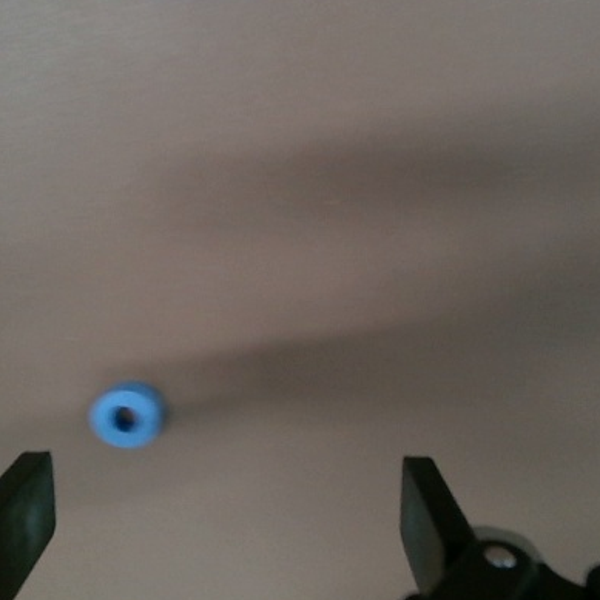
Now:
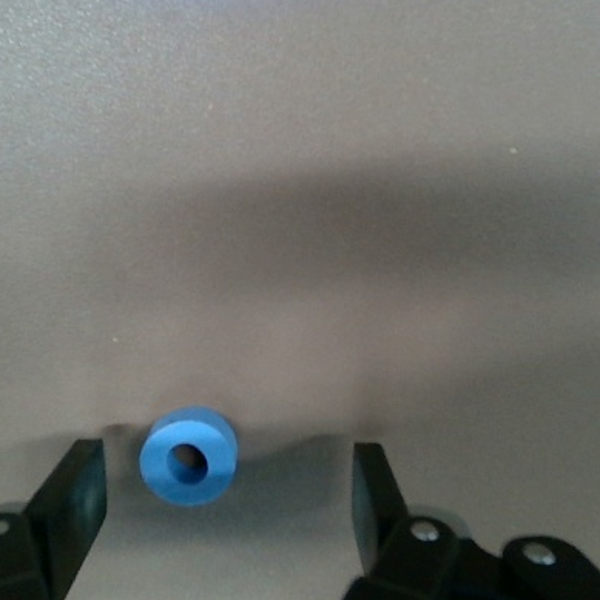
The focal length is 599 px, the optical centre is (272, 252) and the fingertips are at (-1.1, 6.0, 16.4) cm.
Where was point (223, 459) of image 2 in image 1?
[153, 415]
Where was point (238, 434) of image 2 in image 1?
[164, 398]
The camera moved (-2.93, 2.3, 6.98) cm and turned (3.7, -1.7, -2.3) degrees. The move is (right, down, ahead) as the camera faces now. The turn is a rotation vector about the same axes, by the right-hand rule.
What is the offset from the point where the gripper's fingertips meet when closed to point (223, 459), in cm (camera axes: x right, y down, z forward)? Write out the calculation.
Match in image 1: (153, 415)
Lens distortion: small
With the camera's turn undone = (153, 415) rotated by (-3.7, 1.7, 2.3) degrees = (162, 452)
Shift in x = 162 - 223 = -61 px
Pixels from centre = 162 - 272 = -110 px
Depth = (focal length · move right - pixels from centre · move ahead) / shift = (599 · (-2.93) - (-110) · 6.98) / (-61) = (-1755.07 - (-767.8)) / (-61) = -987.27 / (-61) = 16.2 cm
Right of the camera = (x - centre x) · depth / focal length = (223 - 272) · 16.2 / 599 = -1.3 cm
Down from the camera = (y - centre y) · depth / focal length = (459 - 252) · 16.2 / 599 = 5.6 cm
Offset = (right, down, depth) - fingertips = (-1.3, 5.6, 16.2) - (-1.1, 6.0, 16.4) = (-0.2, -0.4, -0.2) cm
Between the fingers? yes
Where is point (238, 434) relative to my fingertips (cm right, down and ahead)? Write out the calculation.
Match in image 1: (164, 398)
Lens distortion: small
With the camera's turn undone = (164, 398) rotated by (-3.7, 1.7, 2.3) degrees = (174, 435)
Shift in x = 174 - 238 = -64 px
Pixels from centre = 174 - 272 = -98 px
Depth = (focal length · move right - pixels from centre · move ahead) / shift = (599 · (-2.93) - (-98) · 6.98) / (-64) = (-1755.07 - (-684.04)) / (-64) = -1071.03 / (-64) = 16.7 cm
Right of the camera = (x - centre x) · depth / focal length = (238 - 272) · 16.7 / 599 = -0.9 cm
Down from the camera = (y - centre y) · depth / focal length = (434 - 252) · 16.7 / 599 = 5.1 cm
Offset = (right, down, depth) - fingertips = (-0.9, 5.1, 16.7) - (-1.1, 6.0, 16.4) = (0.2, -0.9, 0.3) cm
Between the fingers? maybe
